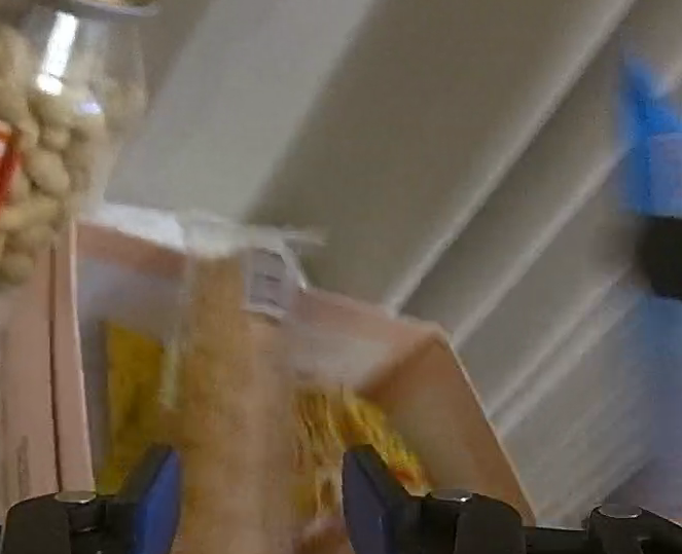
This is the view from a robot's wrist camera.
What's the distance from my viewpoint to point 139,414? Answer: About 0.278 meters from the camera.
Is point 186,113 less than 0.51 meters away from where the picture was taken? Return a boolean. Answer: true
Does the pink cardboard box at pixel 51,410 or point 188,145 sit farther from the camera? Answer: Point 188,145 is more distant.
